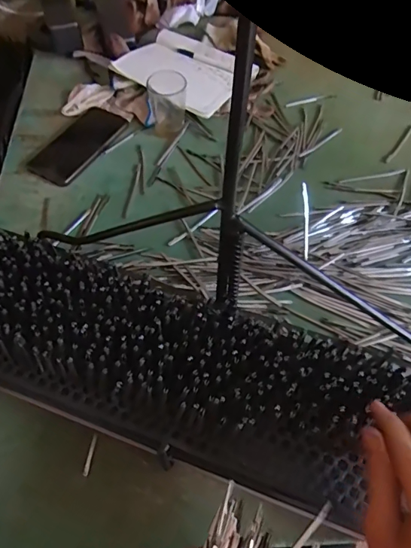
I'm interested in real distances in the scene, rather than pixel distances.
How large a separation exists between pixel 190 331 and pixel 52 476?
206 mm

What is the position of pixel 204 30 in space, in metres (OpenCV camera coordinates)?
(-0.002, -0.471, 0.819)

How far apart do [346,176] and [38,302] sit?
0.474 metres

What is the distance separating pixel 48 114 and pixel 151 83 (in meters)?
0.190

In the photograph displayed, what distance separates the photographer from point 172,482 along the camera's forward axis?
1.309 feet

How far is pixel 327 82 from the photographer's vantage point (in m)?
0.753

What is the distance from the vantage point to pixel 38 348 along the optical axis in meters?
0.357

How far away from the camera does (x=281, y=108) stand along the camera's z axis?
0.712 m

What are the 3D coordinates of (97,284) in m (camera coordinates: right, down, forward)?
(-0.098, 0.009, 0.385)

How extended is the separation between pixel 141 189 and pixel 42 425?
0.342 metres

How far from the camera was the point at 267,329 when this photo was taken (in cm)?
36.8

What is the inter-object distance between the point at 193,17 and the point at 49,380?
0.764 m

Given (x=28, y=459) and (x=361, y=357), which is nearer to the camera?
(x=361, y=357)

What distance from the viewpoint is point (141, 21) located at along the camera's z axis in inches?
32.65

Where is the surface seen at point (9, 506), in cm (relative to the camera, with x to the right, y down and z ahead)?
(-18.4, 21.9, 39.7)

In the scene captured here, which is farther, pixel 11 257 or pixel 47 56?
pixel 47 56

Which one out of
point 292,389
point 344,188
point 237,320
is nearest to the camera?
point 292,389

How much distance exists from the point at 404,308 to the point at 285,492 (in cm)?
28.1

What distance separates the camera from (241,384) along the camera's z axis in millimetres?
334

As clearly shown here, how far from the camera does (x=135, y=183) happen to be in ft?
2.044

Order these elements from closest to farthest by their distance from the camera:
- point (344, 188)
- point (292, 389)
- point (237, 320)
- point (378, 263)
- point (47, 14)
point (292, 389) → point (237, 320) → point (378, 263) → point (344, 188) → point (47, 14)

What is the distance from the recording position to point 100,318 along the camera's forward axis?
0.367 meters

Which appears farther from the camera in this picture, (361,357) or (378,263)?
(378,263)
